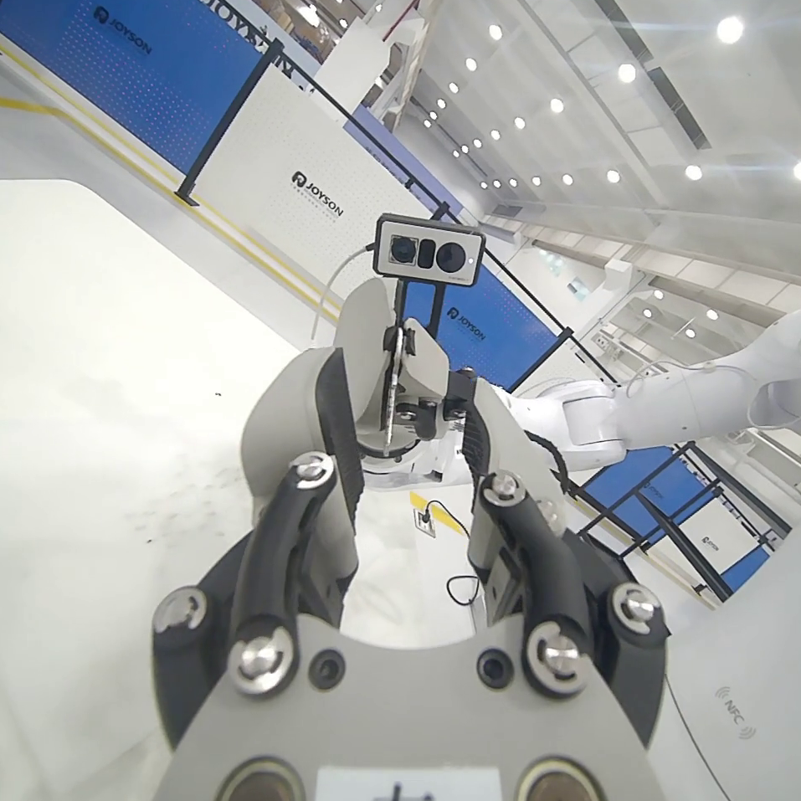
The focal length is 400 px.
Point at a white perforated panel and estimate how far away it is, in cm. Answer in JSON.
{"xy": [279, 152], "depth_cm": 248.4}
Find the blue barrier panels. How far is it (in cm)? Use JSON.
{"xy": [152, 75], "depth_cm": 220.3}
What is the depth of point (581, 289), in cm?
554.1
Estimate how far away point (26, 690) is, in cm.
16.1
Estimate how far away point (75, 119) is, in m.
2.25
